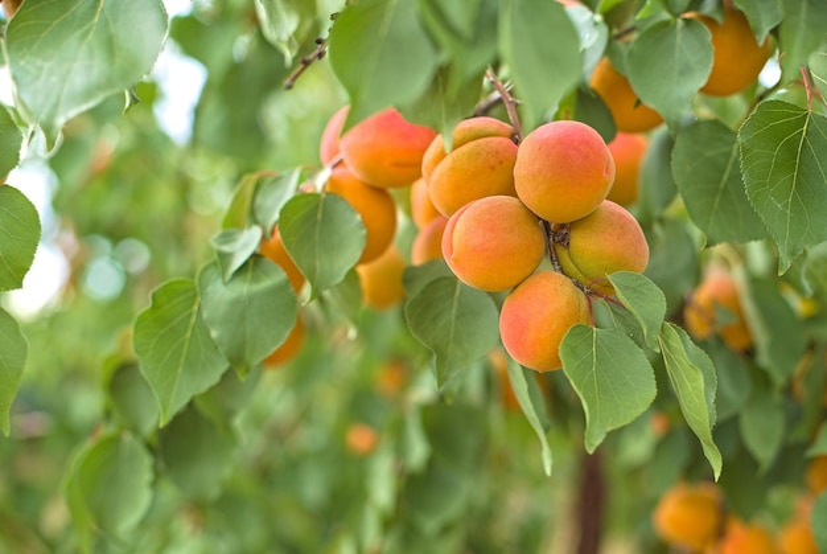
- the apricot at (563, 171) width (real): 1.8 inches
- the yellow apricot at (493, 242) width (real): 1.7 inches
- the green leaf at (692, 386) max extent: 2.7 inches
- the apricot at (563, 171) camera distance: 24.4 inches
